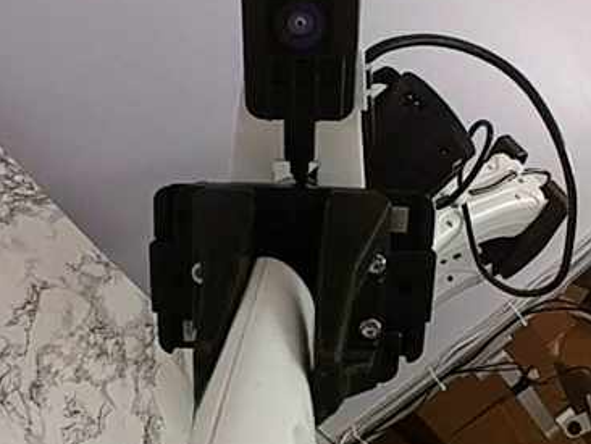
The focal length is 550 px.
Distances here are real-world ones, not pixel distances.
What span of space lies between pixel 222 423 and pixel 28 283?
1.498 ft

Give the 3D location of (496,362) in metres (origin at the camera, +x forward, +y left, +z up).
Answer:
(0.782, -0.311, -0.214)

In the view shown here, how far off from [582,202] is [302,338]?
0.754m

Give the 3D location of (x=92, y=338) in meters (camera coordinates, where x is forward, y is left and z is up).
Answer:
(0.506, 0.201, -0.112)

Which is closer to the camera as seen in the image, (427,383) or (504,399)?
(427,383)

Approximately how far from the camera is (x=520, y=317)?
0.770 metres

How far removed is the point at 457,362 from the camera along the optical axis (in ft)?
2.580

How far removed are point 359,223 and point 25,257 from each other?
448mm

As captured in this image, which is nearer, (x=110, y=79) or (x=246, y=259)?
(x=246, y=259)

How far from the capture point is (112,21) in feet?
2.072

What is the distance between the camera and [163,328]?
0.201 meters

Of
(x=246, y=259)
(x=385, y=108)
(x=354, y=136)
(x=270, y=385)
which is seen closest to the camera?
(x=270, y=385)

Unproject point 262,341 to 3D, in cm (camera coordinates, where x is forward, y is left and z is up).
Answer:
(11.3, 0.7, -2.5)

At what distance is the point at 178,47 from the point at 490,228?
443 mm

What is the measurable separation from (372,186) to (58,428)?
0.990ft

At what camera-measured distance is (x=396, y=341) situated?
0.622ft

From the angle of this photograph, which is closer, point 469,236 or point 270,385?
point 270,385

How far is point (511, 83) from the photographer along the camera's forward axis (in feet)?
2.258

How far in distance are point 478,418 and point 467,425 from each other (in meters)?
0.059

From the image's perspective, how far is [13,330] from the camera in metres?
0.409

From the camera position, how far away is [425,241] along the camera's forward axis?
0.645 feet

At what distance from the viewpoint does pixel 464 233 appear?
39.0 centimetres

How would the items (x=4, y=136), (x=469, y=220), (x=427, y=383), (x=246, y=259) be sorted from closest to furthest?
(x=246, y=259) → (x=469, y=220) → (x=4, y=136) → (x=427, y=383)
